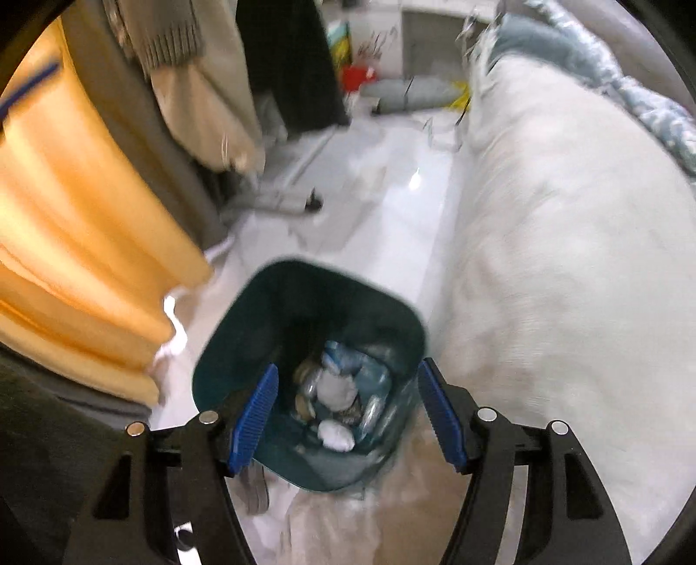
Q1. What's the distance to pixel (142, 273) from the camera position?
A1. 0.502 metres

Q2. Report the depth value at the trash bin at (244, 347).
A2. 0.332 metres

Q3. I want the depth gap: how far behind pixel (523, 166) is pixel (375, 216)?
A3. 0.502 metres

